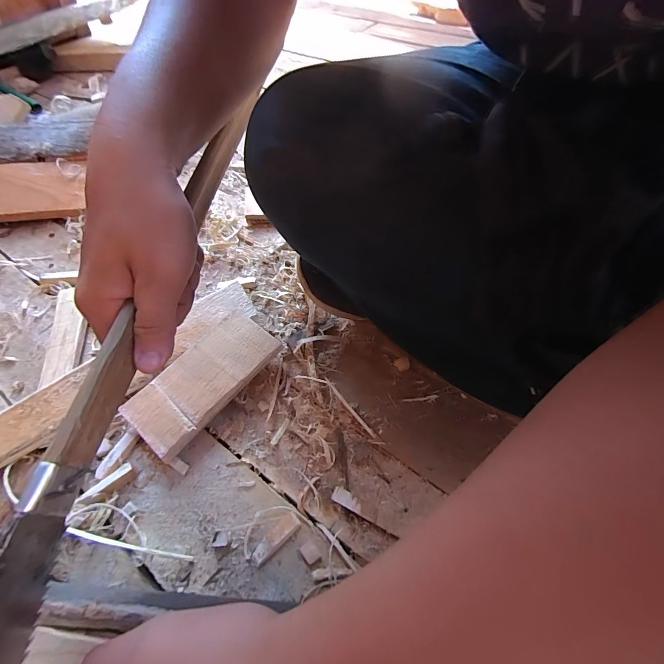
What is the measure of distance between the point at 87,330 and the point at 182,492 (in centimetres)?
20.1

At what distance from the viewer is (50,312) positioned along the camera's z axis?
36.6cm

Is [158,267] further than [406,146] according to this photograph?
No

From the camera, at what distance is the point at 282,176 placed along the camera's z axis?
252mm

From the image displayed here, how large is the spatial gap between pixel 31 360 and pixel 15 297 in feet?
0.337

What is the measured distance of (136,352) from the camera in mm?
181

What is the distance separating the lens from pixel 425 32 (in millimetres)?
834

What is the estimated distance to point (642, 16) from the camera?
0.139m

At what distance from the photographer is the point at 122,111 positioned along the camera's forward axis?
17.2 centimetres

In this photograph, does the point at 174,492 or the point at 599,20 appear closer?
the point at 599,20

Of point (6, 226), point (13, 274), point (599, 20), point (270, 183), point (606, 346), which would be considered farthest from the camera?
point (6, 226)

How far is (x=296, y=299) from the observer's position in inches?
13.97

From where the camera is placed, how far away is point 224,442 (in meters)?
0.280

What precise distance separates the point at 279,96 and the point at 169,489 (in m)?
0.297

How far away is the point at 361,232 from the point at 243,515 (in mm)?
224

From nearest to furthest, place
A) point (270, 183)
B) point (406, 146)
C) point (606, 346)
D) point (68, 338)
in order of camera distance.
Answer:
point (606, 346)
point (406, 146)
point (270, 183)
point (68, 338)

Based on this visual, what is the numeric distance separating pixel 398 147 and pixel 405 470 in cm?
23.3

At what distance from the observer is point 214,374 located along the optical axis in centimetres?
28.7

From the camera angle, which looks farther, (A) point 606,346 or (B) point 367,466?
(B) point 367,466

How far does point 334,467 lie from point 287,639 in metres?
0.135

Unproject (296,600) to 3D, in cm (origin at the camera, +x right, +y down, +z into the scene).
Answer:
(-2.3, 17.3, 21.6)

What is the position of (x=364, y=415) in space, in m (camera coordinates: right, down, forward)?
(0.028, 0.071, 0.287)

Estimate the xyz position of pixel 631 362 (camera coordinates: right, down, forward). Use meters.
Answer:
(0.101, 0.010, 0.113)
